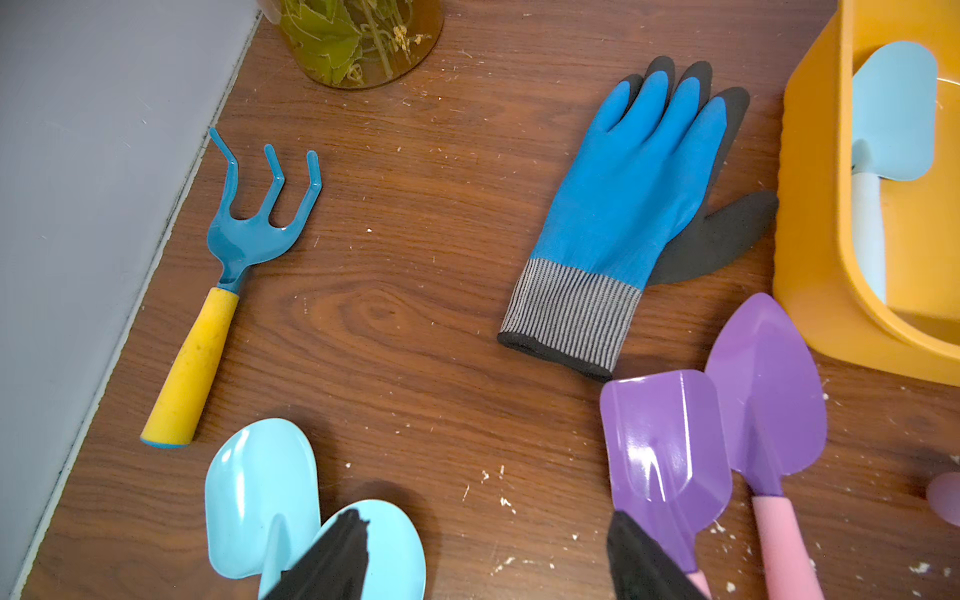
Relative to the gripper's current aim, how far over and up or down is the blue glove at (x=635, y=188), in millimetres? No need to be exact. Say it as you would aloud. Right one hundred ten millimetres, then up fifty-nine millimetres.
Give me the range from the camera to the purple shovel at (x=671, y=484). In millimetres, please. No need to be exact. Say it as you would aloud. One hundred ninety-seven millimetres.
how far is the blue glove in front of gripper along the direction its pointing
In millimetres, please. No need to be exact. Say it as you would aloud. One hundred ninety millimetres.
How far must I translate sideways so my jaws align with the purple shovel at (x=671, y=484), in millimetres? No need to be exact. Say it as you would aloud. Right one hundred twelve millimetres.
